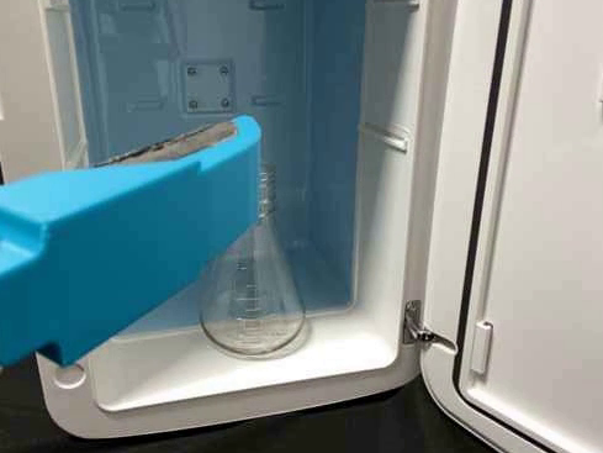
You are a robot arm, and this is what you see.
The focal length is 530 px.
The depth of point [382, 66] is 368 mm.
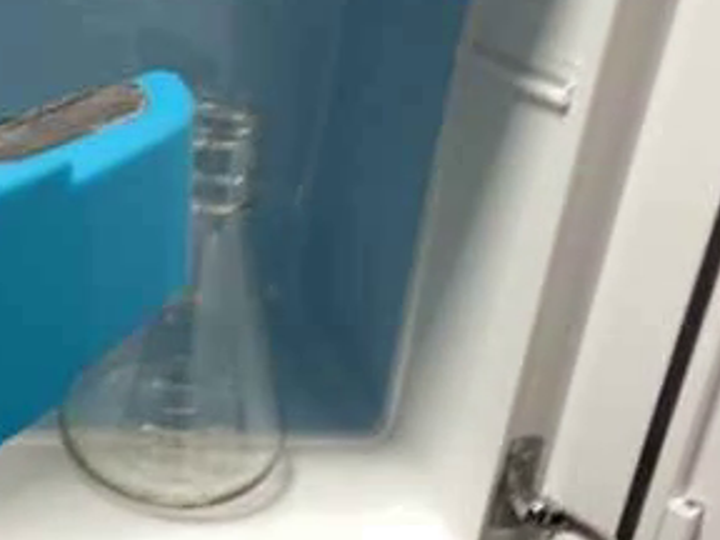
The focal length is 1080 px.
The depth of point [533, 438] is 365 mm.
